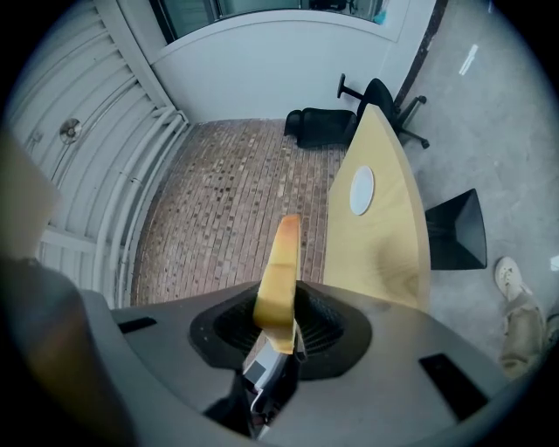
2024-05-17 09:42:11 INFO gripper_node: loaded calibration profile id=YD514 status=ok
Prompt: Compare the depth of pixel (301, 188) and pixel (287, 110); which is closer to the camera?
Response: pixel (301, 188)

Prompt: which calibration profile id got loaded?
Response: YD514

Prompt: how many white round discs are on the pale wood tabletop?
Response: There is one white disc on the tabletop.

Prompt: Which object has the greater depth, the plate at (362, 189) or the spot at (280, 279)?
Response: the plate

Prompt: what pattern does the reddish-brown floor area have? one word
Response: Brick

Prompt: What distance is there between pixel (253, 164) and the spot at (280, 279)?
Response: about 1.285m

Prompt: Estimate the distance between the camera and pixel (164, 209).
Response: about 1.146m

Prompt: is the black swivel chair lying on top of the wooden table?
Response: No, it's beside it.

